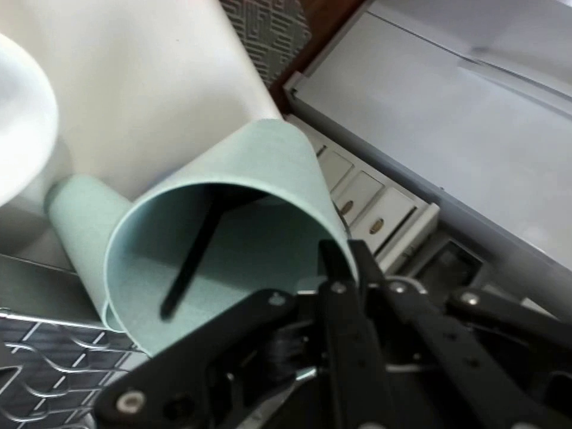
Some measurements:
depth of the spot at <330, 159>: 173 cm
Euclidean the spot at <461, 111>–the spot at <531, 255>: 53 cm
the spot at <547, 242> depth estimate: 136 cm
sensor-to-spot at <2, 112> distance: 28 cm
